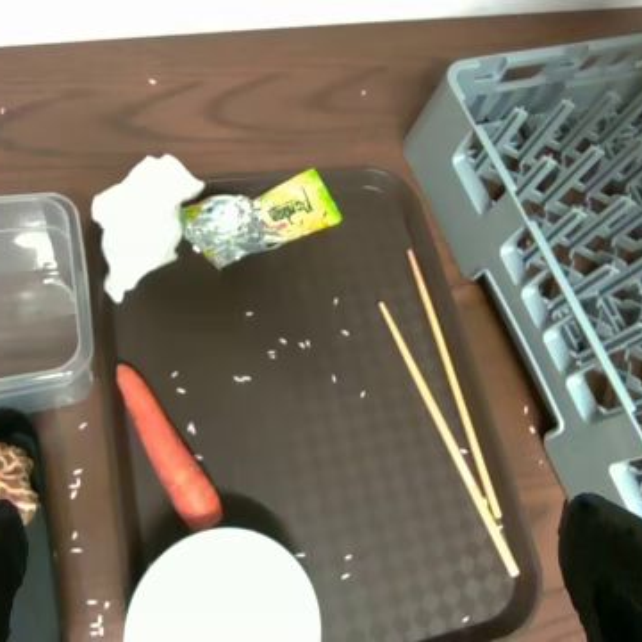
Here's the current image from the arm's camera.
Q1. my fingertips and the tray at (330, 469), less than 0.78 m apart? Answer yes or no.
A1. yes

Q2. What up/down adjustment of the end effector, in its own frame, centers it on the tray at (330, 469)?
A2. down: 0.228 m

